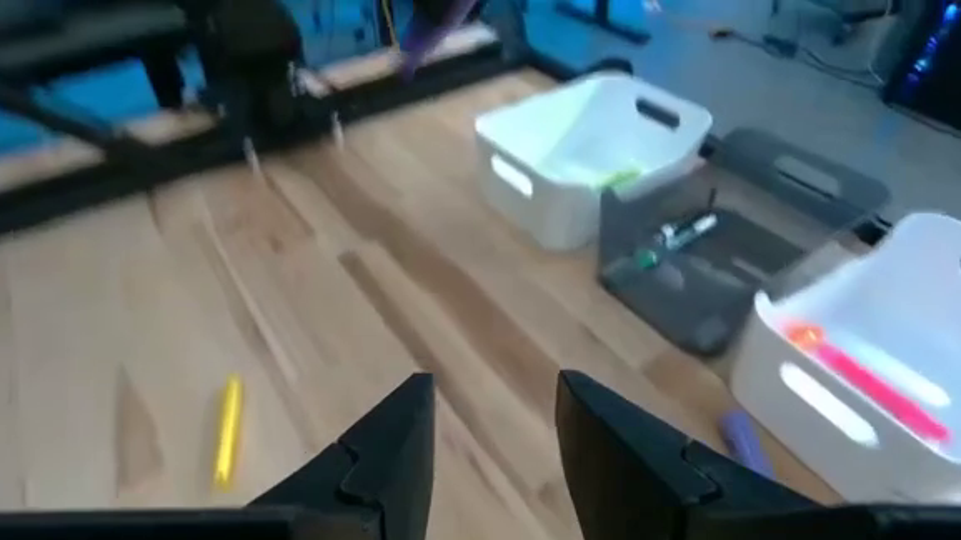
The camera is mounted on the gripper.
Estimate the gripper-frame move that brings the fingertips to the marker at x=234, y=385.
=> The hand-frame displacement from the fingertips to the marker at x=234, y=385 is 16.8 cm to the left, 14.1 cm down and 24.9 cm forward.
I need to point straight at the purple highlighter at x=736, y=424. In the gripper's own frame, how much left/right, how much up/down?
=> Shift 17.7 cm to the right and 14.3 cm down.
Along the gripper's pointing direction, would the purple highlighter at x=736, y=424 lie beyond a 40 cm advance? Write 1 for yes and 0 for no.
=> 0
